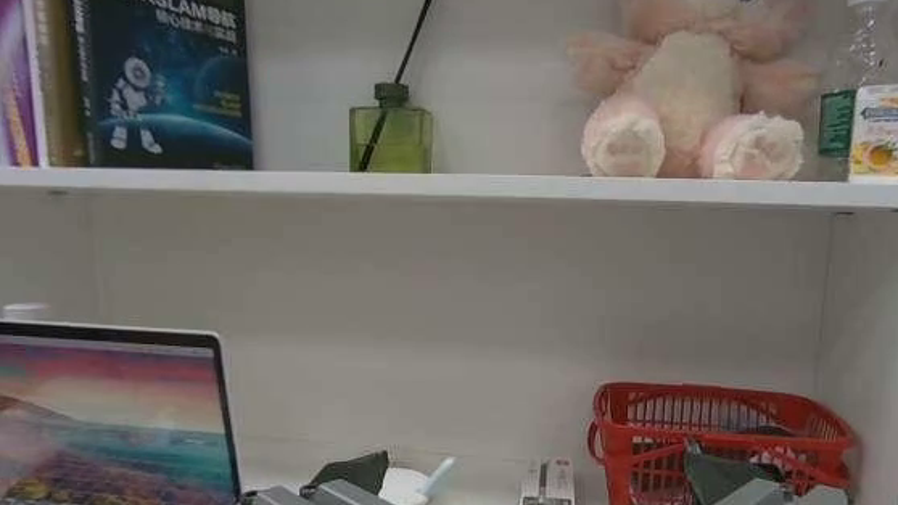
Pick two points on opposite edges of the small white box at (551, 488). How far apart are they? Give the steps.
True size ≈ 5.6 cm
Edge pixels: (522, 488), (573, 488)
Size in the image = 573 − 522 = 51 px
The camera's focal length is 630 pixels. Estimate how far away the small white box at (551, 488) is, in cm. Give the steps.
Depth = focal length × true size ÷ size in the image = 630 × 5.6 ÷ 51 = 69.2 cm
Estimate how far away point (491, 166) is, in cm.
76.5
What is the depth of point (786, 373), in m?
0.747
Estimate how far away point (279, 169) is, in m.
0.803
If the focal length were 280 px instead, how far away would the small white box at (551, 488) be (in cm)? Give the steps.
Depth = focal length × true size ÷ size in the image = 280 × 5.6 ÷ 51 = 30.7 cm
